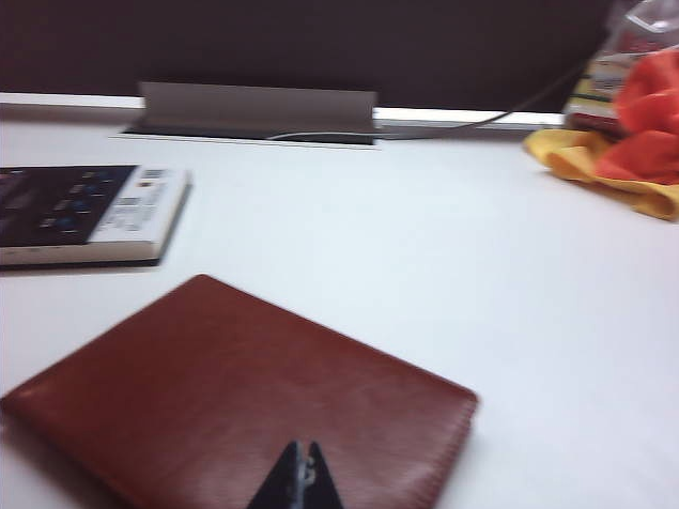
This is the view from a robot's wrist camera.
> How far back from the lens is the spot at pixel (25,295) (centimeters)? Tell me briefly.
Roughly 37.1 centimeters from the viewpoint.
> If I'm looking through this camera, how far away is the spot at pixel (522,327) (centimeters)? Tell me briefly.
Estimated at 35.2 centimeters.
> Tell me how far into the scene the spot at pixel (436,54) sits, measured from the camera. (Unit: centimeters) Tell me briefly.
73.1 centimeters.
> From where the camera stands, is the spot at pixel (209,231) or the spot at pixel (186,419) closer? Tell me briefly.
Pretty sure it's the spot at pixel (186,419).
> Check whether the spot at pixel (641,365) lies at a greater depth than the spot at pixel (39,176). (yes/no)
No.
